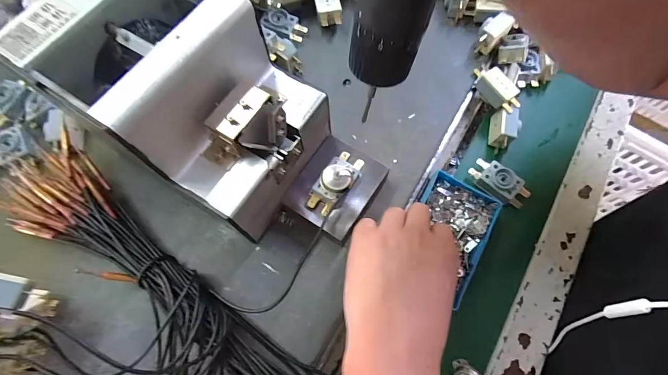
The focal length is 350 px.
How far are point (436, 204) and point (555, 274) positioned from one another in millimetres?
128

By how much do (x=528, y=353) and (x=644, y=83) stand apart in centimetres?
23.8

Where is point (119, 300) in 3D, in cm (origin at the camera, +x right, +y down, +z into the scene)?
(-19.1, 10.0, 30.8)

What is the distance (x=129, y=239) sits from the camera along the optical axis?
0.985 feet

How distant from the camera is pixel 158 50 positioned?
0.21 meters

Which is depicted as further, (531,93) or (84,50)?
(531,93)

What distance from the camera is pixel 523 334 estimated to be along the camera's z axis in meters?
0.31

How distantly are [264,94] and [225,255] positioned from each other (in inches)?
5.99

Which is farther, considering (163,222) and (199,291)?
(163,222)

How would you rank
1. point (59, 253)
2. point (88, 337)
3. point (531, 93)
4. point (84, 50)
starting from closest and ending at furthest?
1. point (84, 50)
2. point (88, 337)
3. point (59, 253)
4. point (531, 93)

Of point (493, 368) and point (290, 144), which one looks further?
point (493, 368)

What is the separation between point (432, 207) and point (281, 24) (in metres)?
0.26

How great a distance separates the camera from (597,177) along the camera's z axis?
1.191 ft

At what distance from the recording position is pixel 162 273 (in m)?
0.29

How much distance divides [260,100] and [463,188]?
214 mm

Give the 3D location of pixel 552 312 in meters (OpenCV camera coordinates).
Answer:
(0.198, 0.113, 0.316)

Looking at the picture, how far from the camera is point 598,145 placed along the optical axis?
376 mm

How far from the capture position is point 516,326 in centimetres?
31.3

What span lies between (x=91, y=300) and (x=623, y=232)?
47.7cm

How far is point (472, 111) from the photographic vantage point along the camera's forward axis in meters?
0.39

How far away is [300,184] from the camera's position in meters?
0.31

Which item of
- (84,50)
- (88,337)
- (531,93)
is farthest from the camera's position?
(531,93)

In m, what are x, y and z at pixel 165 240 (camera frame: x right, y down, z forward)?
(-0.159, 0.050, 0.327)
